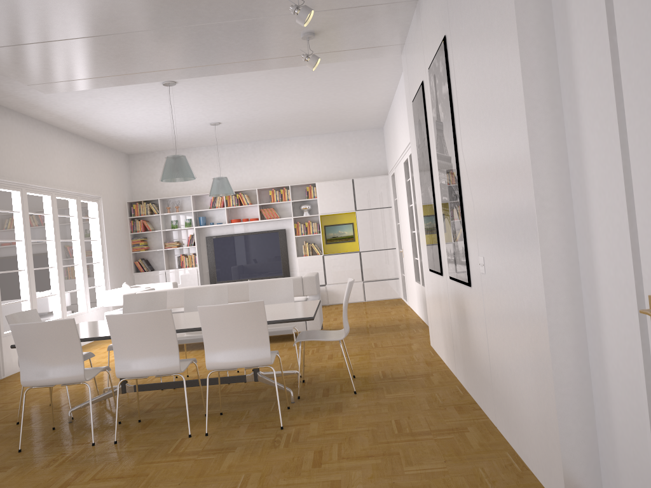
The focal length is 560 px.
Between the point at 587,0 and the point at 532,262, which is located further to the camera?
the point at 532,262

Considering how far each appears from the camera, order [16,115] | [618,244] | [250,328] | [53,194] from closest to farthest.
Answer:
[618,244] → [250,328] → [16,115] → [53,194]

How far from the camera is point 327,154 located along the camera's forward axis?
1170 cm

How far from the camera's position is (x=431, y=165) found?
16.7 feet

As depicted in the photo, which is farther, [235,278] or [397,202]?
[235,278]

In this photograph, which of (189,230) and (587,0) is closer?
(587,0)

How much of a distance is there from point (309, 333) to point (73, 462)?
2113mm

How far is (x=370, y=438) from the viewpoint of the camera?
3.64m

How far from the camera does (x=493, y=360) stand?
11.5ft

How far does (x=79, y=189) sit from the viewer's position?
372 inches

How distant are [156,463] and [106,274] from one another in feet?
23.7

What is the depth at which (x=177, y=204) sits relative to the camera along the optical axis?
38.4 feet

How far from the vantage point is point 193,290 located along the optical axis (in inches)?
238

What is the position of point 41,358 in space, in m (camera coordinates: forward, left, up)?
(4.06, 2.05, -0.91)

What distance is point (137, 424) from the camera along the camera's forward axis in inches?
175

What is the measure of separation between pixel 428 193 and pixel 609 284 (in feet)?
10.6

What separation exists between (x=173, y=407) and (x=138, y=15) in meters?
3.33

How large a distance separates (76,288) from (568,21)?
28.3 feet

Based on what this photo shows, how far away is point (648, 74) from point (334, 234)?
9886 mm

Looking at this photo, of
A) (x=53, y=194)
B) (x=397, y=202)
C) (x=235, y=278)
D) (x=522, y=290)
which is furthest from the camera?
(x=235, y=278)

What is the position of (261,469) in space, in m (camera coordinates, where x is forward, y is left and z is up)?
(3.30, 0.37, -1.39)

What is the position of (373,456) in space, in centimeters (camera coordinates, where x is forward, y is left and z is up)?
(334, -28, -133)

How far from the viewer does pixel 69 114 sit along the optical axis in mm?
8254
